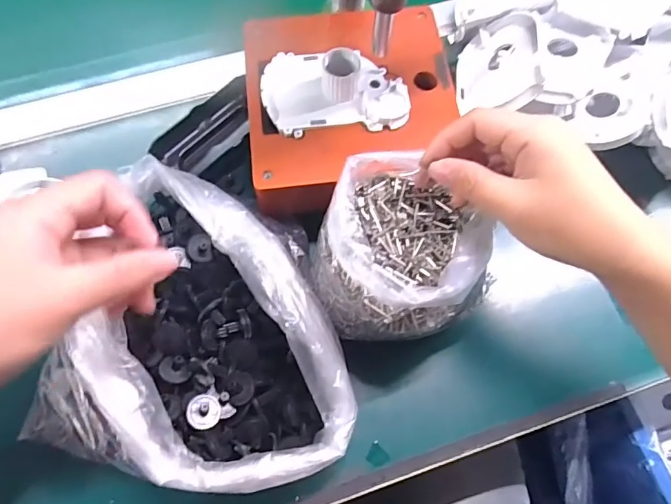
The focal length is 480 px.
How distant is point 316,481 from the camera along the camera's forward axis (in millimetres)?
320

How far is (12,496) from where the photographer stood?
0.312 metres

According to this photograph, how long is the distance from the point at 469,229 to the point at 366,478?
178 mm

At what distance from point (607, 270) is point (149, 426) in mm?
259

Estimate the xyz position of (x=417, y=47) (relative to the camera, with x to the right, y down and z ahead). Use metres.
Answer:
(0.062, -0.154, 0.361)

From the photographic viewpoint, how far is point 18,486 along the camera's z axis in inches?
12.32

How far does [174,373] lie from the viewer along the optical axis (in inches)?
11.84

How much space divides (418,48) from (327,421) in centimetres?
27.4

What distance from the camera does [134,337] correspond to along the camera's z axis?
30.0 centimetres

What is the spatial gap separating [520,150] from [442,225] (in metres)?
0.070

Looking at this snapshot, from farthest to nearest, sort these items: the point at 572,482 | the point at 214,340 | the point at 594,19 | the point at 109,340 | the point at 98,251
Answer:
the point at 572,482
the point at 594,19
the point at 214,340
the point at 109,340
the point at 98,251

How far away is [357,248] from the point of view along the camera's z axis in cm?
26.4

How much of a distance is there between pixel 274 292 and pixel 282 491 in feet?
0.449

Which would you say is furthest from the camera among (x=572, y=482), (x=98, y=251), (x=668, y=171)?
(x=572, y=482)

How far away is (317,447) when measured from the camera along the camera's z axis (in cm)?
28.2

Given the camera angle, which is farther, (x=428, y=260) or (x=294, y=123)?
(x=294, y=123)

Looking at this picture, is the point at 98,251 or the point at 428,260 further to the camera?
the point at 428,260

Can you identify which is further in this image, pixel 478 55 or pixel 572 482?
pixel 572 482

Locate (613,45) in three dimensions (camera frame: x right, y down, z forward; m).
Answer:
(0.212, -0.158, 0.365)

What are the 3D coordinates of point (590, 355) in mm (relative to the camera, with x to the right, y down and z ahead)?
(200, 81, 376)

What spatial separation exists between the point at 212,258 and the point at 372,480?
7.29 inches

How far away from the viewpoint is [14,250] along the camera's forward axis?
189 millimetres

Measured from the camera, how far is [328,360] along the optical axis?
290 millimetres
